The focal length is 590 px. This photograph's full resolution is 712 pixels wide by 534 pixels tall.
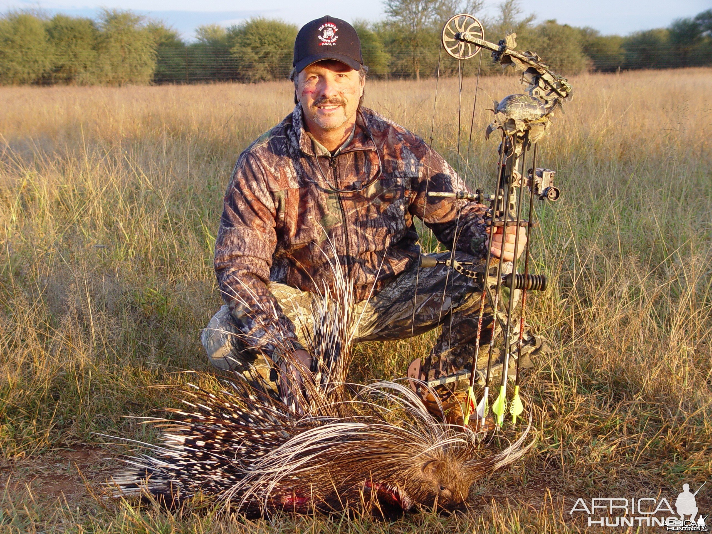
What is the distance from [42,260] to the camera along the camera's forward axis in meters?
4.31

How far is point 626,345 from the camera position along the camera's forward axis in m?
3.25

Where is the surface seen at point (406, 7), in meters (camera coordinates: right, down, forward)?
(1.66, -8.56, 19.59)

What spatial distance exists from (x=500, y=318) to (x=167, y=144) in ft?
18.8

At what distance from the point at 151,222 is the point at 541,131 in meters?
3.52

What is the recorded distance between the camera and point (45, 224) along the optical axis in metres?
4.91

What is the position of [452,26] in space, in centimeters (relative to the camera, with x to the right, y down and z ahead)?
(37, -93, 229)

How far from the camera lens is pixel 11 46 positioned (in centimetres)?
1902

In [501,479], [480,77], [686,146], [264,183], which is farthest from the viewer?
[480,77]

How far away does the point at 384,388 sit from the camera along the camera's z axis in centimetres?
317

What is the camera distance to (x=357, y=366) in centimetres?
343

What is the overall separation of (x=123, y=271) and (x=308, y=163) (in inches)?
72.1

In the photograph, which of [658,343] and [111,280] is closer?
[658,343]

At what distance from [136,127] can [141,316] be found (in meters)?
5.03

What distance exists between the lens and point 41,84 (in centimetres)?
1772

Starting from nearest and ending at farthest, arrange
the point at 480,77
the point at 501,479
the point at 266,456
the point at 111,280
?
the point at 266,456 < the point at 501,479 < the point at 111,280 < the point at 480,77

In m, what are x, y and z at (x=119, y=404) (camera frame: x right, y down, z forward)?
(-1.28, 0.74, 3.21)

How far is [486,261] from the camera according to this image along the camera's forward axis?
246 cm

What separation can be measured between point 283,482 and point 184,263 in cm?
244

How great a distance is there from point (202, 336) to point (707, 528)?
2.42m

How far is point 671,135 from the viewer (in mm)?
6402

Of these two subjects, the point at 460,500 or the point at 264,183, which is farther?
the point at 264,183

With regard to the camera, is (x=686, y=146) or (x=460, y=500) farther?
(x=686, y=146)
